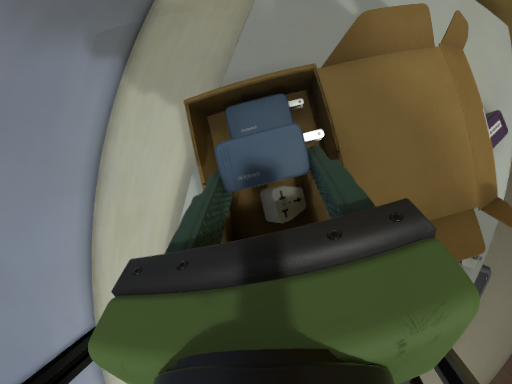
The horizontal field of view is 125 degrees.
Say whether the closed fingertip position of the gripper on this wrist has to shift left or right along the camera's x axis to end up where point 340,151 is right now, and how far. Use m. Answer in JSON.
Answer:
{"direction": "right", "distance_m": 0.064}

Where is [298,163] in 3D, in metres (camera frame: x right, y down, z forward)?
(0.030, -0.020, 0.162)

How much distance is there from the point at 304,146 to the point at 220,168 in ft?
0.20

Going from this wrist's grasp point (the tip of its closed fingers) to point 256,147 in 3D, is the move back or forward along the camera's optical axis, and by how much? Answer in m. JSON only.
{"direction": "back", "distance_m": 0.020}

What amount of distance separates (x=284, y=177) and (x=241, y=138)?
0.04m

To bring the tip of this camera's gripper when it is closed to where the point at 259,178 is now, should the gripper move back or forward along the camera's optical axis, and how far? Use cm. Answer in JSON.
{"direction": "back", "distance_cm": 1.8}

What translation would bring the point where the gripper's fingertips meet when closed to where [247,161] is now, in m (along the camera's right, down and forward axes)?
(-0.015, -0.006, -0.018)

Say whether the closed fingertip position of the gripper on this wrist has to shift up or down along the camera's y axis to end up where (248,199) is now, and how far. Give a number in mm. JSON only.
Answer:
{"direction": "down", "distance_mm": 24}

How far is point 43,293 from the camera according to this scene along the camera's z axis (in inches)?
9.24

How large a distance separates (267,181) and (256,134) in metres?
0.04

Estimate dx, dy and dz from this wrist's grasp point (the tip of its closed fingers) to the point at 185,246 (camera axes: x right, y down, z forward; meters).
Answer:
(-0.042, 0.041, -0.082)

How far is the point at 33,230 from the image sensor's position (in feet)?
0.70

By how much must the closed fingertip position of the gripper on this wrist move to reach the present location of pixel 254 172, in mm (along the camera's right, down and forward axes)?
(-10, 2, -18)

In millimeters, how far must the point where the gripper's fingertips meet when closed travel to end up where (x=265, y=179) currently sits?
20

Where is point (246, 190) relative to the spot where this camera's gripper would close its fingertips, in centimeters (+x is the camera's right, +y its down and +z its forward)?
(-2.0, 1.4, 8.3)

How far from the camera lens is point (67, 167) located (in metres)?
0.26

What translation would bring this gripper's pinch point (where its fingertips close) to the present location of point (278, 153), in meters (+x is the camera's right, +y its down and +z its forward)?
(0.007, -0.012, -0.022)

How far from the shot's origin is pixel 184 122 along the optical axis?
30.1 centimetres

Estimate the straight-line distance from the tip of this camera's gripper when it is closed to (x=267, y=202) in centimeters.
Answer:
5.6

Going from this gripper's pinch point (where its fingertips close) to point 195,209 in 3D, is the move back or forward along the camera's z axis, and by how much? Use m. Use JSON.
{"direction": "back", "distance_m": 0.051}
